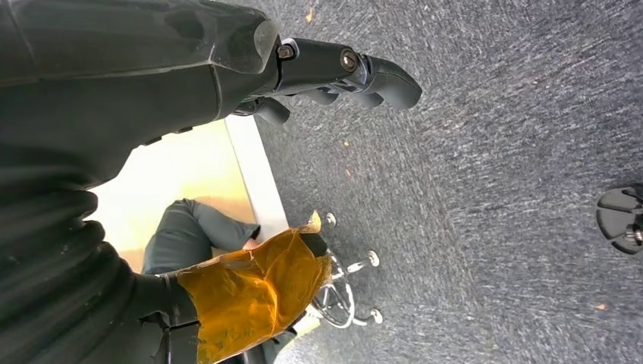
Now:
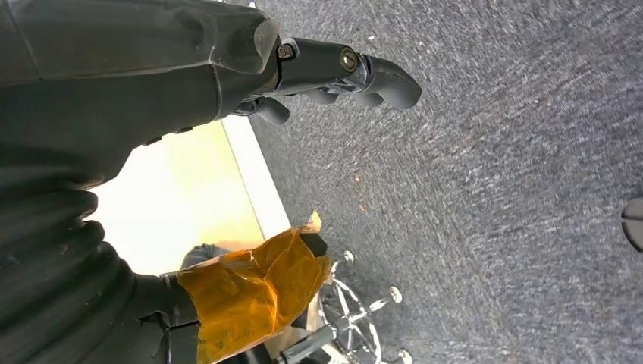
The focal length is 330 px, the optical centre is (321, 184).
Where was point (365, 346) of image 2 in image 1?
[339, 303]
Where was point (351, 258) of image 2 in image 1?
[333, 221]
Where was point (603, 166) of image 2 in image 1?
[589, 154]
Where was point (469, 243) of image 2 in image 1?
[450, 217]
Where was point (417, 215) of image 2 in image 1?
[402, 185]
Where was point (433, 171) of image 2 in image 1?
[423, 142]
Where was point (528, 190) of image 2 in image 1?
[514, 171]
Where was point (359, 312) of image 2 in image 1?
[336, 272]
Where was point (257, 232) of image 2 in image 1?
[242, 189]
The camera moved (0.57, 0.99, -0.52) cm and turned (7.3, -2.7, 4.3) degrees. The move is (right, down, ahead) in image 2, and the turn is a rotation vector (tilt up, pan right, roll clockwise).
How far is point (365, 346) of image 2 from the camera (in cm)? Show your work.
Match in image 1: (339, 303)
Lens distortion: small
With the camera's turn undone = (339, 303) rotated by (-7.3, 2.7, -4.3) degrees = (367, 351)
Parallax in y = 351 - 346 = 5 px, too small to triangulate
Estimated depth ≈ 91.4 cm
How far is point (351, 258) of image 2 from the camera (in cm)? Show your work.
Match in image 1: (333, 221)
Lens distortion: small
With the camera's turn undone = (333, 221) rotated by (-7.3, 2.7, -4.3) degrees = (353, 263)
Parallax in y = 263 - 258 = 5 px, too small to triangulate
Estimated depth ≈ 91.3 cm
